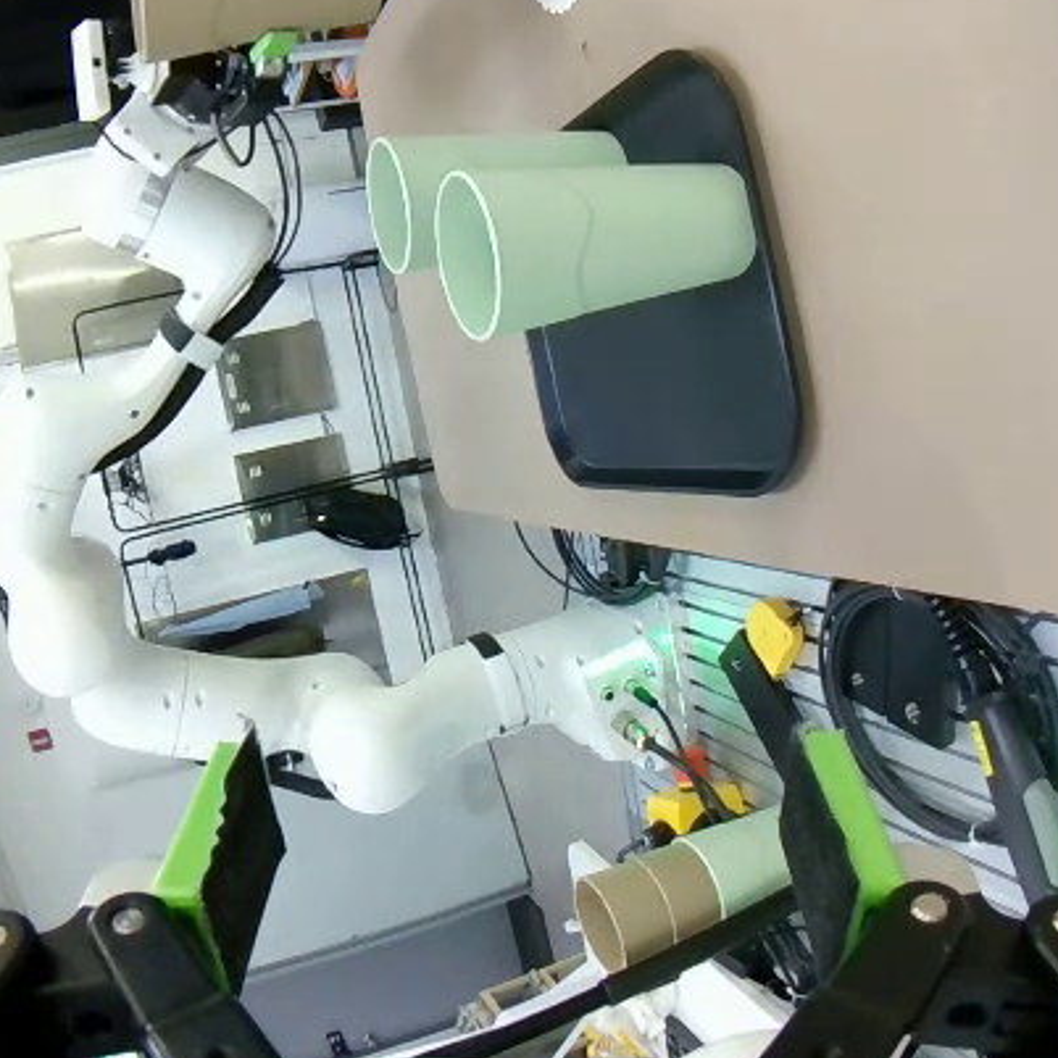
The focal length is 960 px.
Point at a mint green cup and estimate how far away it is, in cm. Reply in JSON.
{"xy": [540, 248], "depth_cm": 43.8}
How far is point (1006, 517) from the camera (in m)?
0.380
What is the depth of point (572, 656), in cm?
100.8
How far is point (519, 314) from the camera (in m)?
0.453
